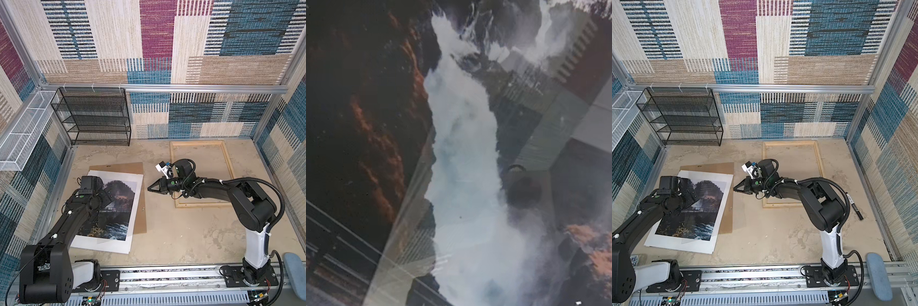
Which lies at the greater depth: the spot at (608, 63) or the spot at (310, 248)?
the spot at (608, 63)
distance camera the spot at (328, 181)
approximately 0.141 metres
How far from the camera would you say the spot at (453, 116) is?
approximately 0.151 metres
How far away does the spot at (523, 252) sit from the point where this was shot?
approximately 0.154 metres
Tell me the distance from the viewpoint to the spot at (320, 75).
approximately 0.142 metres
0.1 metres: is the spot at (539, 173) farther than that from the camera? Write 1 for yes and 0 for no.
1
